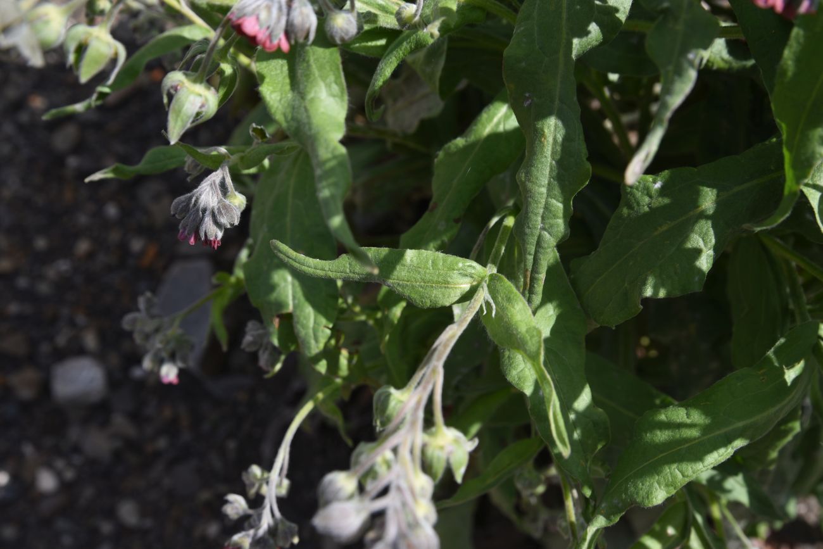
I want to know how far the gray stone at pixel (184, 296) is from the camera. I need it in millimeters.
703

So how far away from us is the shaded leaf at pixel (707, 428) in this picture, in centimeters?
39.8

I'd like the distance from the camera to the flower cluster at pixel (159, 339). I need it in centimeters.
48.2

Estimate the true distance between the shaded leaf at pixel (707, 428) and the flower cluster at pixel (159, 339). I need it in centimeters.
21.1

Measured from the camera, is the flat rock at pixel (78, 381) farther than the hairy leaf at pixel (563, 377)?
yep

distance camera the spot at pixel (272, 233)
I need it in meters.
0.446

